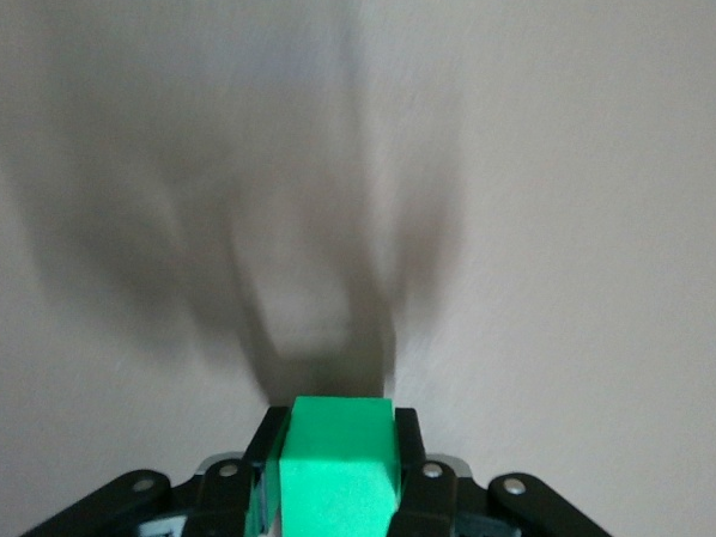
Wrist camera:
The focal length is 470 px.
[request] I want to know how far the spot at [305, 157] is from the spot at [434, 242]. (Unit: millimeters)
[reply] Close to 50 millimeters.
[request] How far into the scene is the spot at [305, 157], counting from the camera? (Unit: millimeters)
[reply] The depth is 145 millimeters.
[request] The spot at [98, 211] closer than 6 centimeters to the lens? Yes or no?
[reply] no
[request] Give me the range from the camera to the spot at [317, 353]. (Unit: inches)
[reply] I'd estimate 7 inches.
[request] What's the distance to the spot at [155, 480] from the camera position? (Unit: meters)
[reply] Depth: 0.11 meters.
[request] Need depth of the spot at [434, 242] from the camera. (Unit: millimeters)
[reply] The spot at [434, 242] sits about 156 millimeters away.
